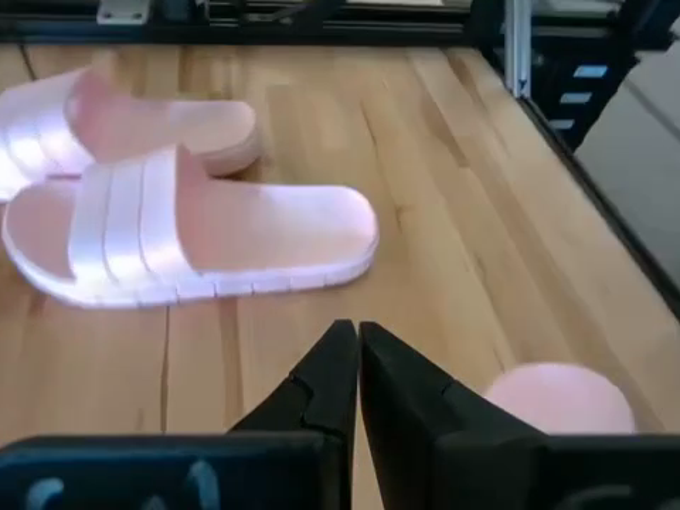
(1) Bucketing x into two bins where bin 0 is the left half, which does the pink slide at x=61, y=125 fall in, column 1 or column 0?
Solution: column 0
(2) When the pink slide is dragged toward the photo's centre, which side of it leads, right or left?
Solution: right
